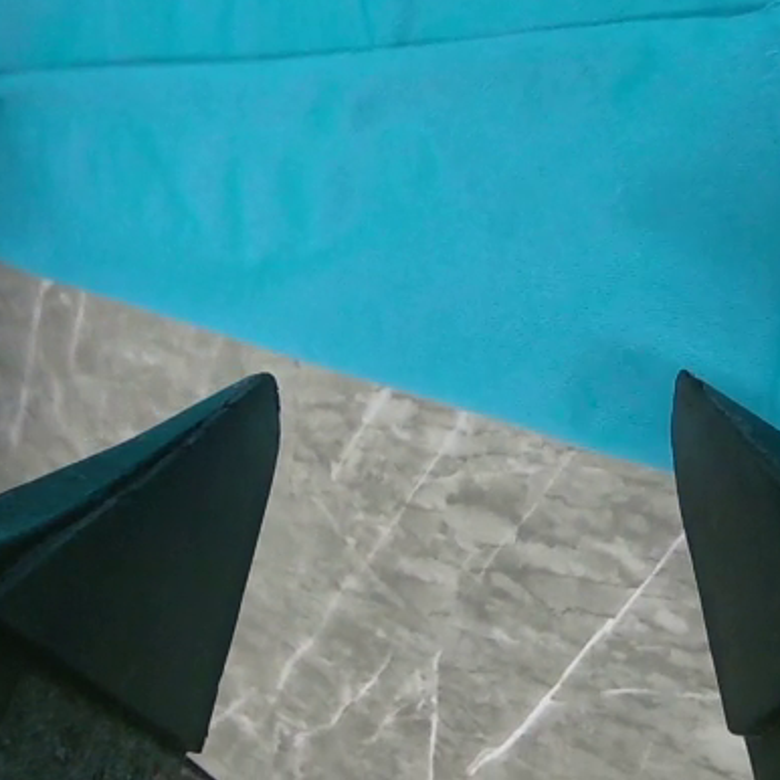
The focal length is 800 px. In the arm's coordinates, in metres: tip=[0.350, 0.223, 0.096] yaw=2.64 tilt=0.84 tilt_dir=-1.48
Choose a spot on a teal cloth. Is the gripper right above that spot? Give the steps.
Teal cloth: pixel (512, 118)
Spot straight below the gripper: (639, 313)
Error right in the image ~ -0.040 m
Error up in the image ~ 0.051 m
Image right, in the arm's axes = (cos(yaw), sin(yaw)) = (cos(2.64), sin(2.64)) = (-0.877, 0.481)
Image up, in the arm's axes = (-sin(yaw), cos(yaw)) = (-0.481, -0.877)
Move = error right * image right + error up * image up = -0.040 * (-0.877, 0.481) + 0.051 * (-0.481, -0.877) = (0.011, -0.064) m
Goal = tip + move = (0.350, 0.223) + (0.011, -0.064) = (0.361, 0.159) m
Distance to move = sqrt(0.011**2 + (-0.064)**2) = 0.065 m
Lined up (within 0.02 m)? 0.065 >= 0.02, so no
